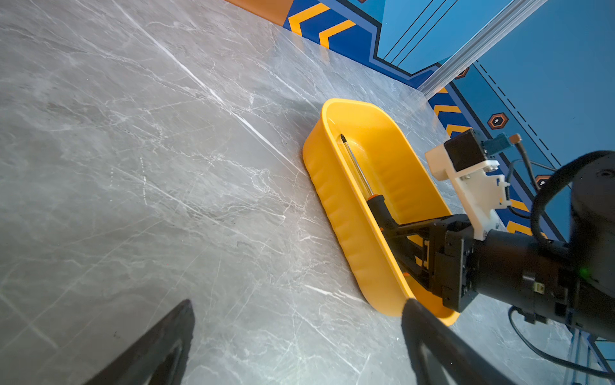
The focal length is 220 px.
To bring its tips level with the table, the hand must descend 0.095 m.
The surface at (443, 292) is 0.071 m above the table.
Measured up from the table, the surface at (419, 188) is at 0.048 m.
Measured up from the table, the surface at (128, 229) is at 0.000 m.
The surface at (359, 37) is 0.033 m above the table.
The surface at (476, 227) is 0.113 m above the table.
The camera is 0.187 m above the table.
